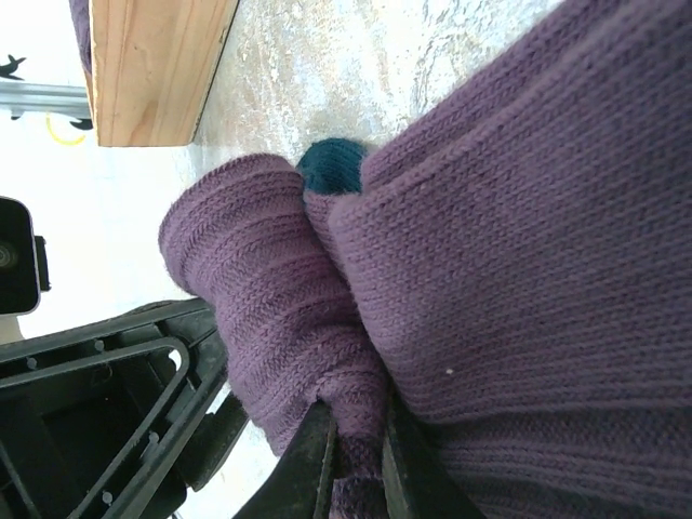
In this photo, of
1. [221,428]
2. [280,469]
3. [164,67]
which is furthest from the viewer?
[164,67]

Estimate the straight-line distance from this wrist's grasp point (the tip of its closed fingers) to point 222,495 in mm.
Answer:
298

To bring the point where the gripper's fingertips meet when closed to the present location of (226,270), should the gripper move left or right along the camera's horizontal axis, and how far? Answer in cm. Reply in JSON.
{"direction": "left", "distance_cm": 2.8}

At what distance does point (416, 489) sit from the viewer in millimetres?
56

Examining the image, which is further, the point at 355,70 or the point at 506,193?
the point at 355,70

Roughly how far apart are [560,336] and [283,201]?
0.204 feet

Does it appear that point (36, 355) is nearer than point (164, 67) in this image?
Yes

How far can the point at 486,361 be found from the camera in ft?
0.27

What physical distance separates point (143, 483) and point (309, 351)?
5.0 centimetres

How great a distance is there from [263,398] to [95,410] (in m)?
0.06

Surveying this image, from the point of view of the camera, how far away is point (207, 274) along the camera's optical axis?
0.09 m

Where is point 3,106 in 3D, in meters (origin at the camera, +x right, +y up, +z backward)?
(-0.592, 0.263, -0.716)

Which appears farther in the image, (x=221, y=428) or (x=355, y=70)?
(x=221, y=428)

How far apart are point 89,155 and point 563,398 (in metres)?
0.89

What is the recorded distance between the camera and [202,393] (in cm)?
9.7

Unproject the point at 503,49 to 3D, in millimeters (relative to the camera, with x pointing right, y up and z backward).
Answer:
(26, 36, -72)

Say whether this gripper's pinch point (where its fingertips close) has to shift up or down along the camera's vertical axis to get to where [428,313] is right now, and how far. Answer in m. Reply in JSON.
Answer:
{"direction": "up", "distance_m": 0.025}

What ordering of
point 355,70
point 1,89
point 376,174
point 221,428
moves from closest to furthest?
point 376,174
point 355,70
point 221,428
point 1,89

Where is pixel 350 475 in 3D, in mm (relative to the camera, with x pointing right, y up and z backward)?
(0, -40, -79)

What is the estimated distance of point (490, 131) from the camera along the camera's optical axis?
0.226ft

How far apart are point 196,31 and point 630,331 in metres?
0.18

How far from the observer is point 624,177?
5.8 cm

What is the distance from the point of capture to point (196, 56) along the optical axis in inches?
7.21

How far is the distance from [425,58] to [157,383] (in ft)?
0.41

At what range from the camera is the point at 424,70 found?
3.47 inches

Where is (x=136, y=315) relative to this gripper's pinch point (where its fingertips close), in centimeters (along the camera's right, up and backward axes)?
(-5.3, 2.2, -0.5)

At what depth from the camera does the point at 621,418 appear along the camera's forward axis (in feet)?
0.22
